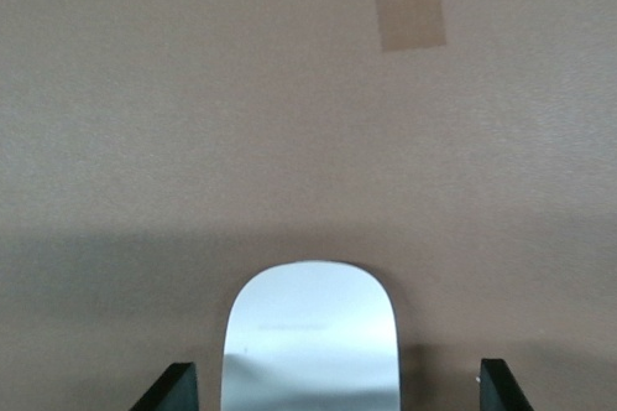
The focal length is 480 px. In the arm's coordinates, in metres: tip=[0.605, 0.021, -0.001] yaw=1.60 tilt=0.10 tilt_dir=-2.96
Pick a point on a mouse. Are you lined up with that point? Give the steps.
Mouse: at (310, 369)
Spot straight below the gripper: (341, 369)
Offset right in the image ≈ -0.008 m
Offset up in the image ≈ 0.005 m
Image right, in the arm's axes = (cos(yaw), sin(yaw)) = (cos(1.60), sin(1.60)) = (-0.029, 1.000)
Image up, in the arm's axes = (-sin(yaw), cos(yaw)) = (-1.000, -0.029)
Move = offset right * image right + offset up * image up = -0.008 * (-0.029, 1.000) + 0.005 * (-1.000, -0.029) = (-0.005, -0.008) m
New position = tip + move = (0.605, 0.021) + (-0.005, -0.008) = (0.600, 0.013) m
Distance to move = sqrt((-0.005)^2 + (-0.008)^2) = 0.009 m
Lined up (within 0.02 m)? 0.009 < 0.02, so yes
